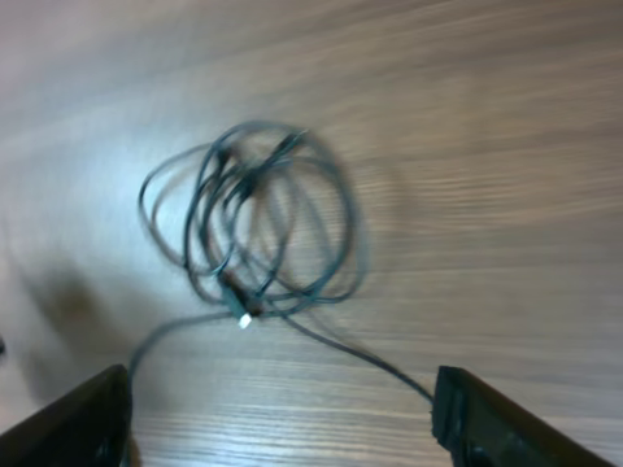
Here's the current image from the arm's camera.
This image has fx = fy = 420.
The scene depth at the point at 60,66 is 0.38 metres.
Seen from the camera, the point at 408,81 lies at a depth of 0.28 metres.
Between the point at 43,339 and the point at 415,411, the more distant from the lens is the point at 43,339.
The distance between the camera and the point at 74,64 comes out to 0.38 metres.
